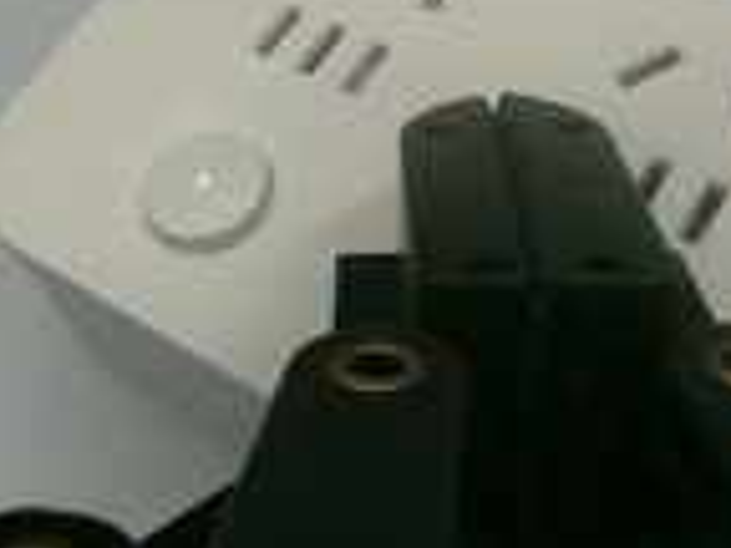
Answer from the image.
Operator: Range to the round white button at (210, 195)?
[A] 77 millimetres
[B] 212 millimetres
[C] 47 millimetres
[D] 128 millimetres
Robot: D
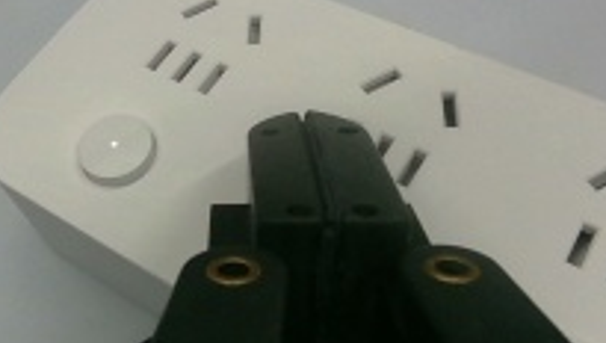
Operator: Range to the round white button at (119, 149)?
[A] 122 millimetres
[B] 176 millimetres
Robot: A
